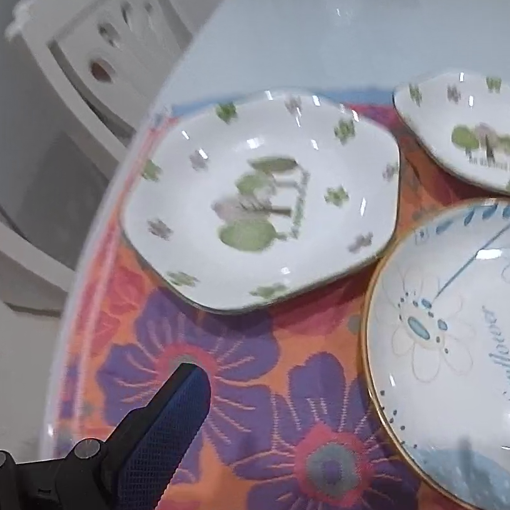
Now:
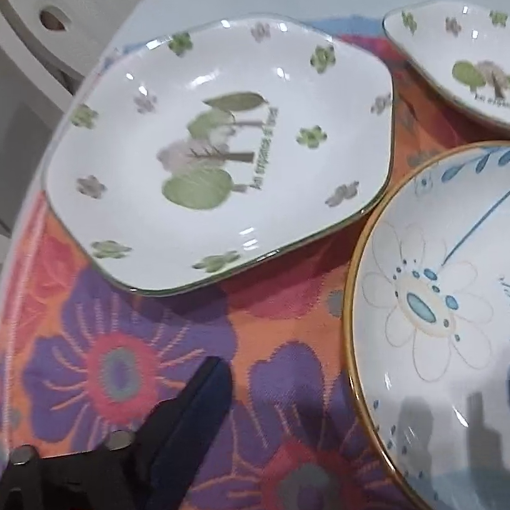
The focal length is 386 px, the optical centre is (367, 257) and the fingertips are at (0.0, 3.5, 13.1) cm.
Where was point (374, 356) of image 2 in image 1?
[382, 362]
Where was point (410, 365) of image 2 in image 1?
[409, 369]
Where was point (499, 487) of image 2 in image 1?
[478, 465]
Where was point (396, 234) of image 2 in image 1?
[401, 273]
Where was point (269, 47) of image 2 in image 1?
[301, 119]
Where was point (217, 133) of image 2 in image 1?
[261, 191]
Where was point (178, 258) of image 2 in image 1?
[236, 287]
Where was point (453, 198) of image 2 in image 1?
[445, 245]
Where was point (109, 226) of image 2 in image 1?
[178, 261]
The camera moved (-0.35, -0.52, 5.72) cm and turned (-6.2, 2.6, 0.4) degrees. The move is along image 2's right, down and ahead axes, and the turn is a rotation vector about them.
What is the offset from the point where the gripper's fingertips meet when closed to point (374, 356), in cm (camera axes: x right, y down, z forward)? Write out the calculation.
Same point in image 1: (382, 362)
Lens distortion: small
Without the rotation = (382, 362) rotated by (6.2, -2.6, -0.4) degrees = (365, 318)
Parallax in y = 318 − 356 = -38 px
Pixels from centre = 318 − 257 = 61 px
Depth = (focal length × move down − pixels from centre × move ahead) / parallax = (386 × (-0.52) − 61 × 5.72) / (-38) = (-200.72 − 348.92) / (-38) = -549.64 / (-38) = 14.5 cm
Right of the camera = (x − centre x) × depth / focal length = (374 − 367) × 14.5 / 386 = 0.3 cm
Down from the camera = (y − centre y) × depth / focal length = (356 − 257) × 14.5 / 386 = 3.7 cm
From the fingertips = (right, down, depth) − fingertips = (0.3, 3.7, 14.5) − (0.0, 3.5, 13.1) = (0.3, 0.2, 1.4) cm
Would the fingertips close on that exact spot? maybe
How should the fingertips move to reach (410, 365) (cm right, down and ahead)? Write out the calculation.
Same point in image 1: (409, 369)
Lens distortion: small
Without the rotation = (409, 369) rotated by (6.2, -2.6, -0.4) degrees = (391, 324)
Parallax in y = 324 − 365 = -41 px
Pixels from centre = 324 − 257 = 67 px
Depth = (focal length × move down − pixels from centre × move ahead) / parallax = (386 × (-0.52) − 67 × 5.72) / (-41) = (-200.72 − 383.24) / (-41) = -583.96 / (-41) = 14.2 cm
Right of the camera = (x − centre x) × depth / focal length = (410 − 367) × 14.2 / 386 = 1.6 cm
Down from the camera = (y − centre y) × depth / focal length = (365 − 257) × 14.2 / 386 = 4.0 cm
From the fingertips = (right, down, depth) − fingertips = (1.6, 4.0, 14.2) − (0.0, 3.5, 13.1) = (1.6, 0.5, 1.1) cm
Would the fingertips close on that exact spot? maybe
